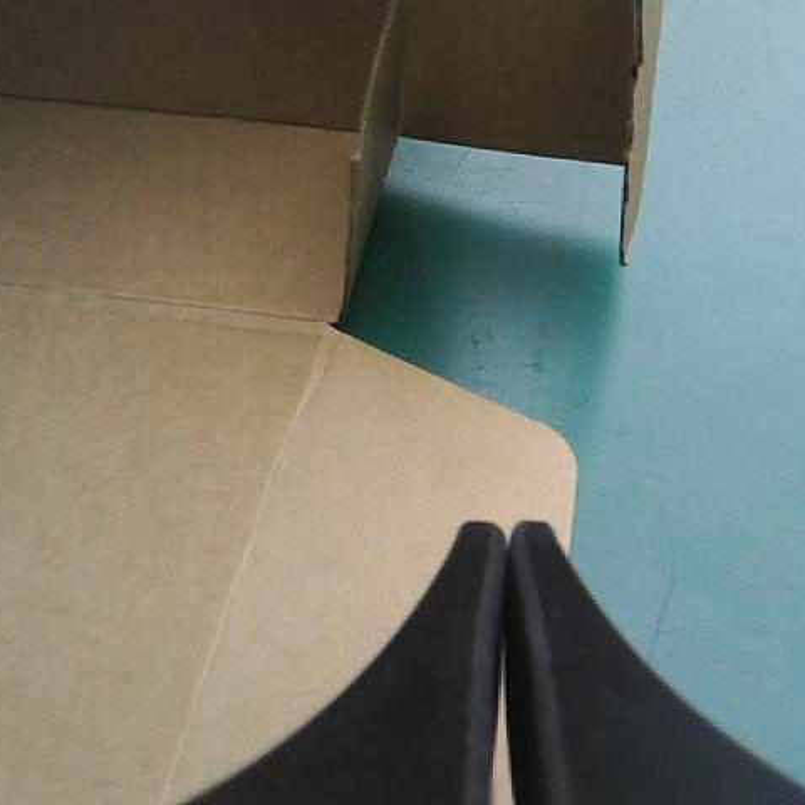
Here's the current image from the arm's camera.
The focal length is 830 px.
Should the TCP slide left or right to align with the box at 193,465?
left

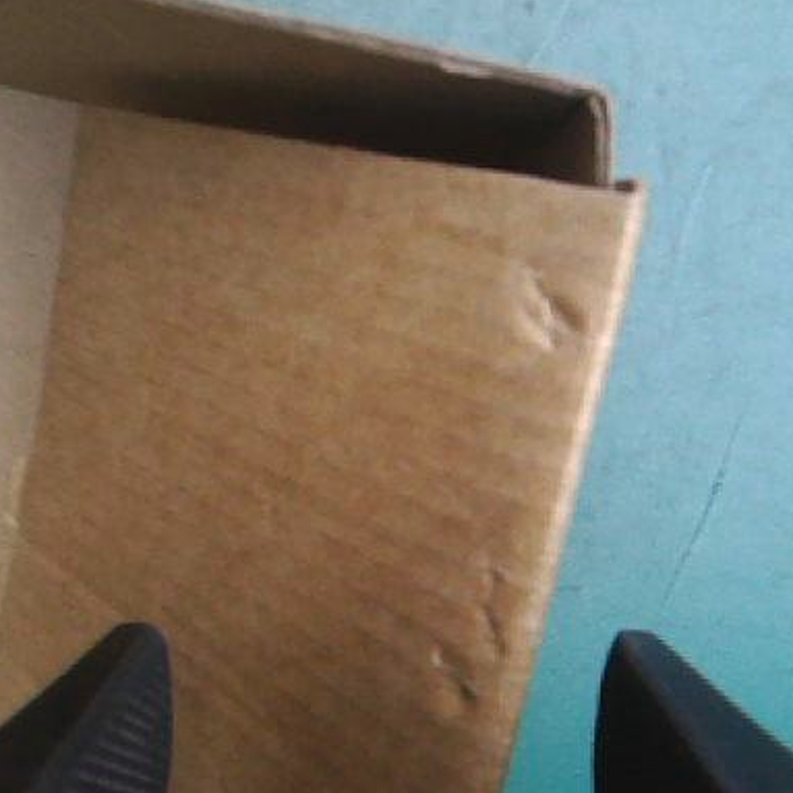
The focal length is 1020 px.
Should the TCP slide left or right to align with the box at 249,423?
left

